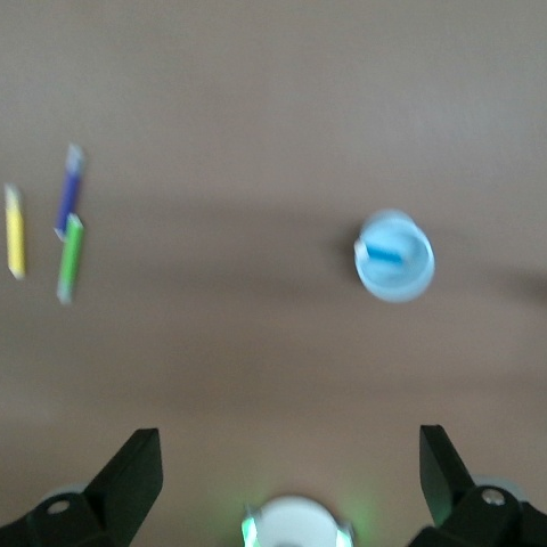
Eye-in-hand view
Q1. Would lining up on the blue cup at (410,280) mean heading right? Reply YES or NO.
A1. YES

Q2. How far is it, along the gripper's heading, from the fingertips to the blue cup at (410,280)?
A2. The blue cup at (410,280) is 39.0 cm ahead.

